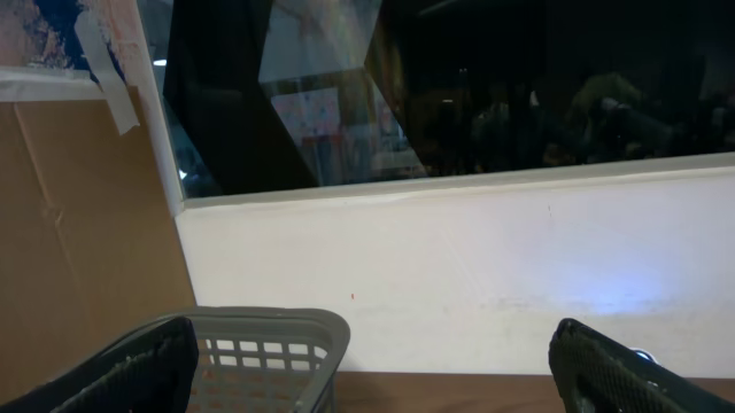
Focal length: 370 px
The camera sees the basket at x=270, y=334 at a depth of 450 mm.
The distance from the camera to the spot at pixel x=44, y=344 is 486 mm.
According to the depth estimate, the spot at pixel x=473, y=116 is 630 mm from the camera.
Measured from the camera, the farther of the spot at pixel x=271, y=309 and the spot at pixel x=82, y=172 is the spot at pixel x=82, y=172.
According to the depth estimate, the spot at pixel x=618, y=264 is 608 mm from the camera.
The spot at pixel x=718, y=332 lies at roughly 608 mm from the camera.
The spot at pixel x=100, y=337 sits 562 mm from the camera.
